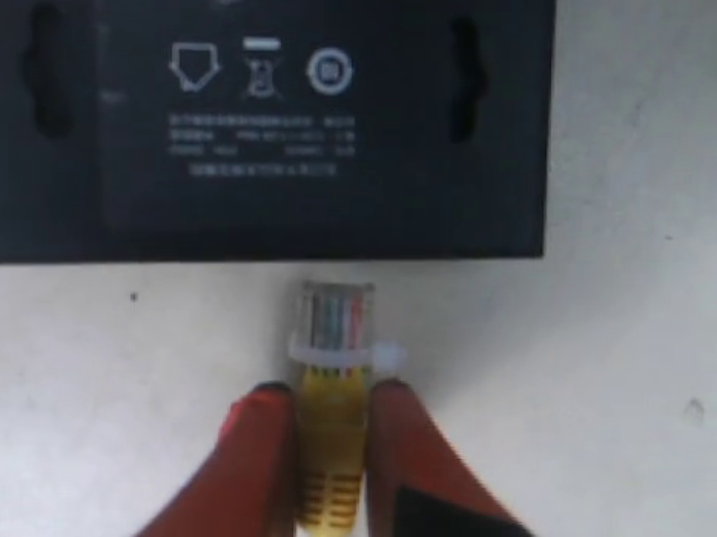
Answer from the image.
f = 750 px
**Question:** If you stretched a string from point column 642, row 355 straight to point column 49, row 88, how long would it be? Answer in a sentence.
**Answer:** My estimate is 11.1 cm.

**Question:** What's the as-the-crow-flies distance from point column 26, row 238 to point column 547, row 11? Tell me briefly.
**Answer:** Somewhere around 7.7 cm.

**Question:** Find the real distance, not the image one, between point column 713, row 77 and point column 598, row 14. Tell me briefly.
**Answer:** approx 2.4 cm

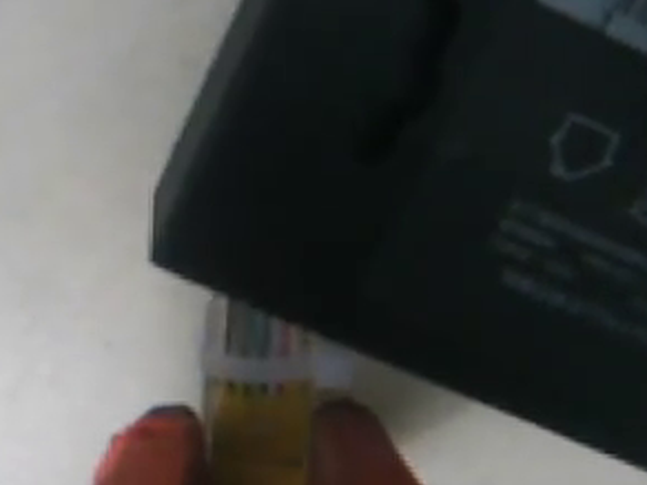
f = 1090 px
**Question:** If you stretched a string from point column 165, row 65 straight to point column 36, row 131, how long would it be? Answer in a sentence.
**Answer:** My estimate is 1.6 cm.

**Question:** What's the as-the-crow-flies distance from point column 262, row 89 to point column 517, row 362? Tell me briefly.
**Answer:** Somewhere around 3.6 cm.

**Question:** Find the real distance, not the image one, between point column 136, row 324 and point column 65, row 204. Tell me briefly.
**Answer:** approx 1.6 cm

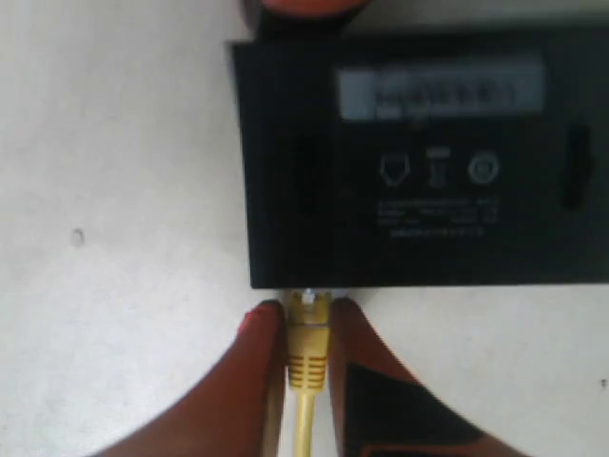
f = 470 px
**Question:** If you stretched a string from point column 83, row 307 straight to point column 352, row 48, how long would it be? Answer in a sentence.
**Answer:** My estimate is 9.8 cm.

**Question:** What's the as-the-crow-flies distance from point column 159, row 126 to point column 148, row 202? Tell me briefly.
**Answer:** Somewhere around 2.0 cm.

**Question:** Find the real distance, not the image one, between point column 86, row 292 and point column 196, row 291. Tell me briefly.
**Answer:** approx 2.9 cm

